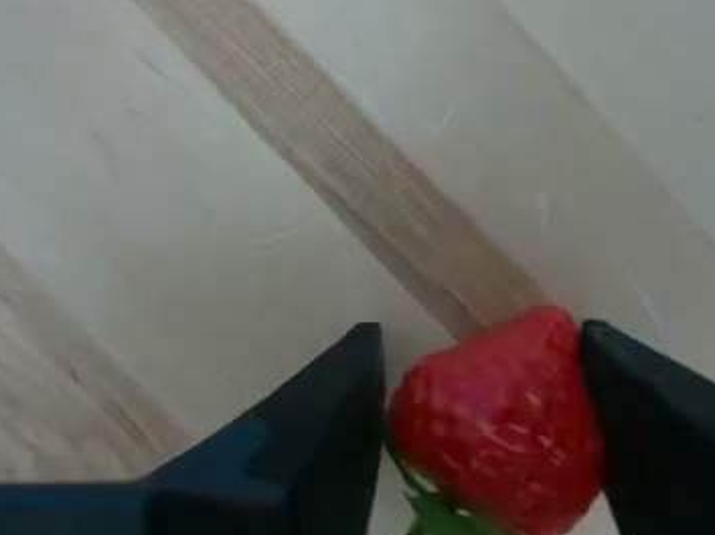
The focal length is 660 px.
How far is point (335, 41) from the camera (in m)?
0.108
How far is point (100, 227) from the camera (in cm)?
10.9
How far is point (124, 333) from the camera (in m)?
0.110
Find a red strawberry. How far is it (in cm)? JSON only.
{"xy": [495, 432], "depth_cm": 8.6}
